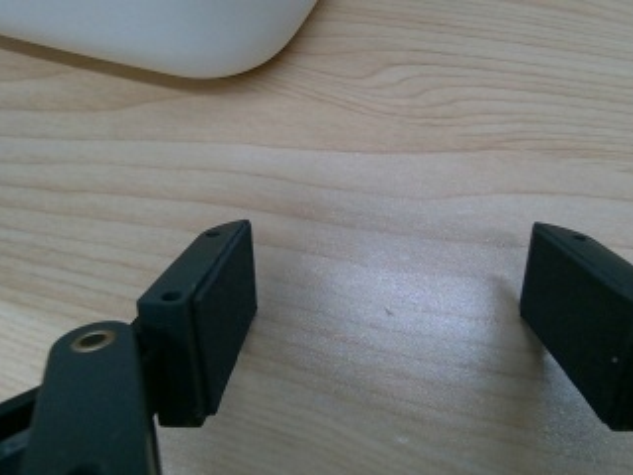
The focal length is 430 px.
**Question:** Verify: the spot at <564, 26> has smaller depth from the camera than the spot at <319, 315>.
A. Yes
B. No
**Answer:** B

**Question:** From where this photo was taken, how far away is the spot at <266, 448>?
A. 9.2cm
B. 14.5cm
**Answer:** A

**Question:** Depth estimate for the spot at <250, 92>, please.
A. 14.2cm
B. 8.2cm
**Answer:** A

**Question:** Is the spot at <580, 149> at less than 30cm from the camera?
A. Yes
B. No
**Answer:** A

